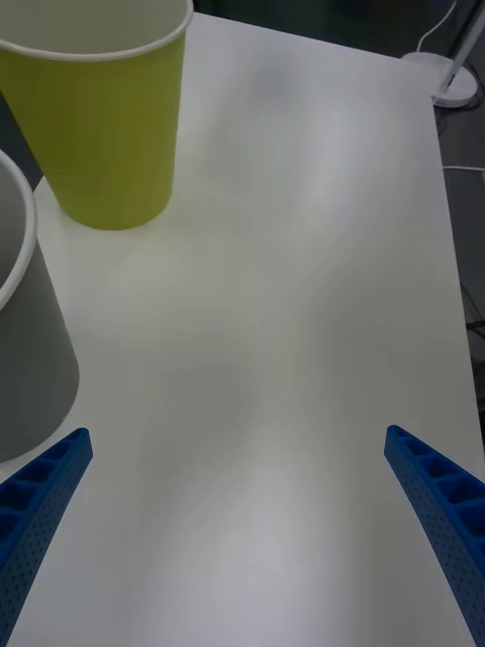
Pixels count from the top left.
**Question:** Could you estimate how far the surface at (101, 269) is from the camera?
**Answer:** 19.4 in

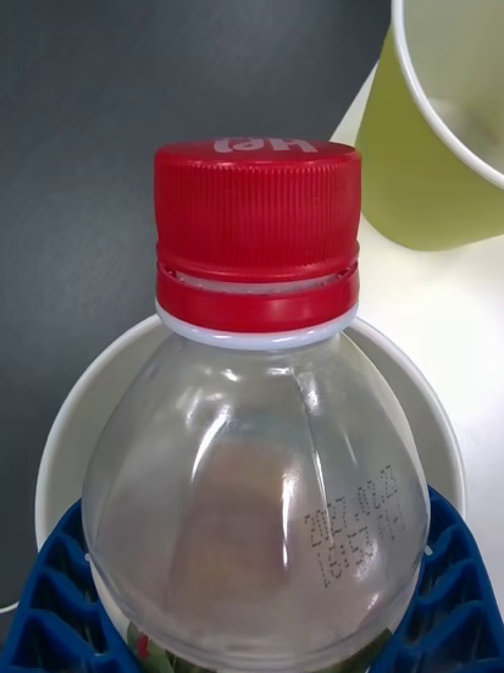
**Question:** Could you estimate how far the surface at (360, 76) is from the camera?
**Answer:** 47.1 in

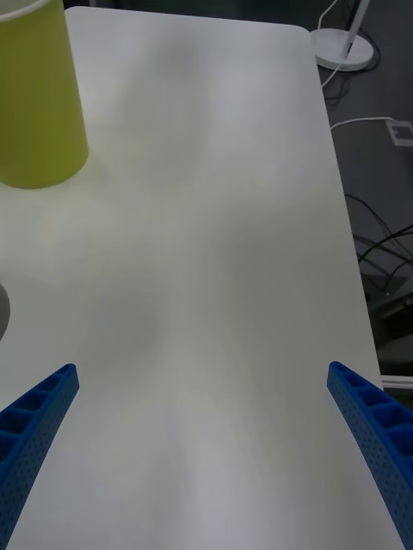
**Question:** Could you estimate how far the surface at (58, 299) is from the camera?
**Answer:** 16.8 in

